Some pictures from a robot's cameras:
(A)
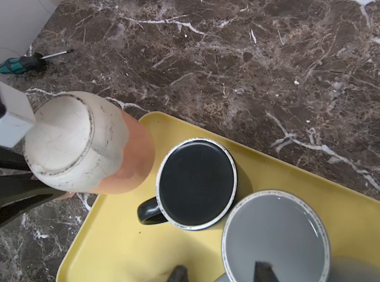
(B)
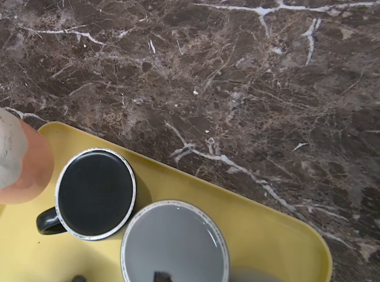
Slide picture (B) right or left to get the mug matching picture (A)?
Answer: Right.
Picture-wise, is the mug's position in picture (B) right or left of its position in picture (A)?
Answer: Left.
